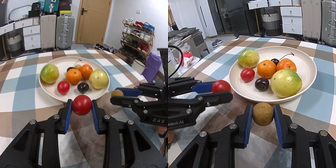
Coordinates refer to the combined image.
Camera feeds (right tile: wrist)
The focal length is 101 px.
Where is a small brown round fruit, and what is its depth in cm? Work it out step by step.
Pixel: (263, 113)
Endpoints: (263, 102), (263, 126)
Apparent span = 126 - 102 = 24 px
Physical span ≈ 2.8 cm
Distance = focal length × physical span / apparent span = 101 × 2.8 / 24 = 11.8 cm
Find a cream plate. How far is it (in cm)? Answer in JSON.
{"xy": [307, 68], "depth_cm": 22.1}
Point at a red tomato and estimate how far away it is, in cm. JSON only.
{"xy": [221, 86], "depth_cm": 14.1}
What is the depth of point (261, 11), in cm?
179.2
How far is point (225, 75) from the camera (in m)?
0.27
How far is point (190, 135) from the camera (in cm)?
14.3
